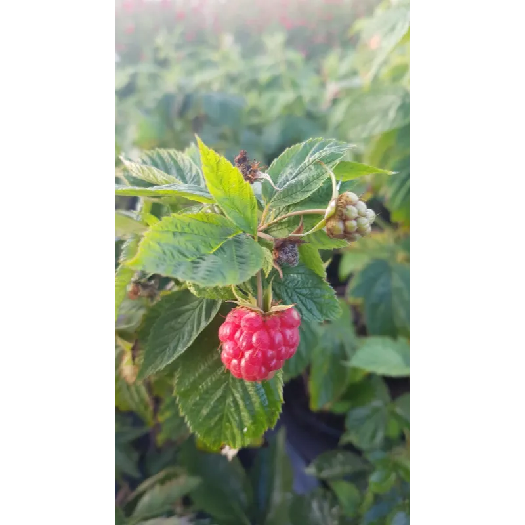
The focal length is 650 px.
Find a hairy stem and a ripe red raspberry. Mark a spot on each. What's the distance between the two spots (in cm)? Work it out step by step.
Hairy stem: at (291, 215), depth ~ 19.3 cm
Ripe red raspberry: at (258, 342), depth ~ 18.5 cm
Difference in the image plane ~ 3.8 cm
Depth difference = 19.3 - 18.5 = 0.8 cm
Total distance = sqrt(difference in the image plane**2 + depth difference**2) = sqrt(3.8**2 + 0.8**2) = 3.9 cm
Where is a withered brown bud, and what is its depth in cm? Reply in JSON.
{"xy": [247, 167], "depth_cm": 20.2}
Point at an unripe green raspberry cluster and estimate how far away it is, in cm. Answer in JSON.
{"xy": [350, 218], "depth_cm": 17.1}
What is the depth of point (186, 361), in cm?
22.9
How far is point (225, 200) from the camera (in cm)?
18.6
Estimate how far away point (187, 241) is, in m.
0.173
